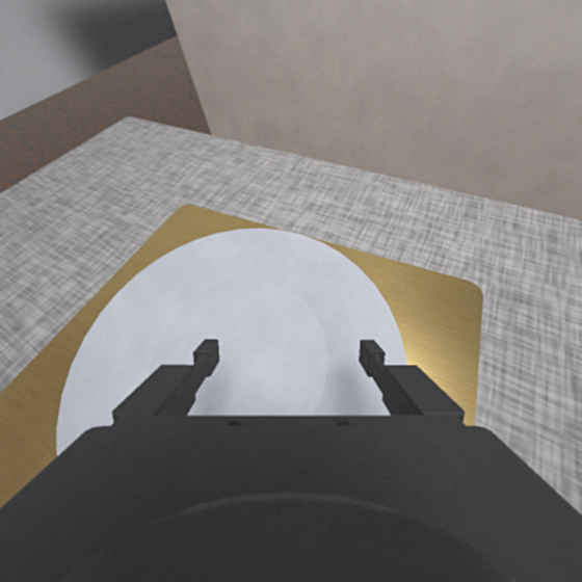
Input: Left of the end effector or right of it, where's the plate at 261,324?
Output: Hmm, left.
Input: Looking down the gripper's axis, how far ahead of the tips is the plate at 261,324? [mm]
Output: 71 mm from the fingertips.
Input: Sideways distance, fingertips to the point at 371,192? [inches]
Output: 4.2 in to the right, approximately.
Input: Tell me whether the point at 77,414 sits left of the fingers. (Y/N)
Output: Y
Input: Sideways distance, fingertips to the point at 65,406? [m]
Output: Around 0.168 m to the left.
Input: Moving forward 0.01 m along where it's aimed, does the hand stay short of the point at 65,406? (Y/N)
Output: Y
